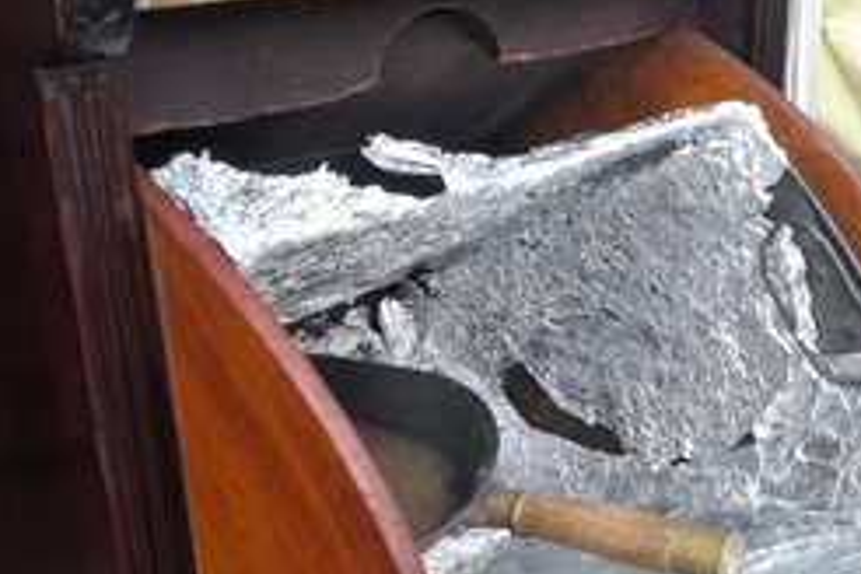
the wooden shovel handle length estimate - 131 mm.
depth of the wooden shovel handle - 1022 mm.
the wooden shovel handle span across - 26 mm.
